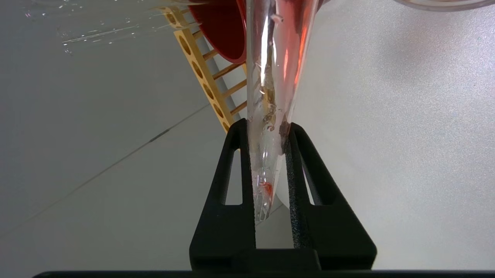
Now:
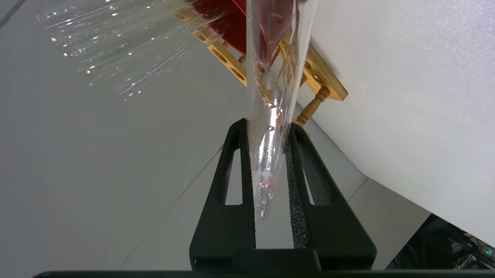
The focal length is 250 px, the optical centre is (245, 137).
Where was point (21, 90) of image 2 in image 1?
out of view
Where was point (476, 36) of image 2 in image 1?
[407, 104]
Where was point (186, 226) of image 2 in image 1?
[84, 217]
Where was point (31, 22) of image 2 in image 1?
out of view
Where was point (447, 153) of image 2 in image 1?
[356, 196]
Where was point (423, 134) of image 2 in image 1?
[343, 174]
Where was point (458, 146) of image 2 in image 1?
[367, 191]
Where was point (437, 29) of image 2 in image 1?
[382, 88]
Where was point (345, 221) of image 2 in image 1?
on the gripper
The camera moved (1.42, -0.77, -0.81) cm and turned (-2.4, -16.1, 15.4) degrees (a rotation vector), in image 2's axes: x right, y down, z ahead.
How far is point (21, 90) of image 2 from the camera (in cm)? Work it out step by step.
In image 1: out of view, so can't triangulate
Depth by eye ≈ 43.9 cm
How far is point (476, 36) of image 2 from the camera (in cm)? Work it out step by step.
In image 1: (407, 104)
Lens distortion: small
Corrected for the turn = (407, 104) rotated by (2.4, 16.1, -15.4) degrees = (512, 18)
Disparity in x = 512 - 476 = 36 px
Pixels from centre = 512 - 245 = 267 px
Depth = (focal length · move right - pixels from centre · move ahead) / disparity = (250 · 1.42 - 267 · (-0.81)) / 36 = (355 - (-216.27)) / 36 = 571.27 / 36 = 15.9 cm
